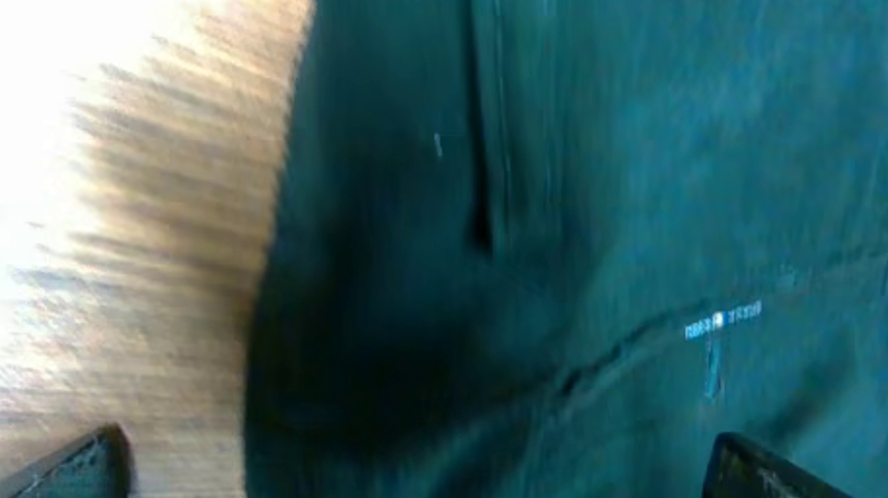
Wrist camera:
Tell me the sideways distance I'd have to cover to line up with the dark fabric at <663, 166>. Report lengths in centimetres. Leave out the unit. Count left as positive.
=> -5.4
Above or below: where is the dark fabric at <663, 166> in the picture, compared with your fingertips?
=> above
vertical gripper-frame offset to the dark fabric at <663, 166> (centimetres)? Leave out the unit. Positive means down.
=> -2.7
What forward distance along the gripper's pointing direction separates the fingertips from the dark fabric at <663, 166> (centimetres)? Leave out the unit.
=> 6.0
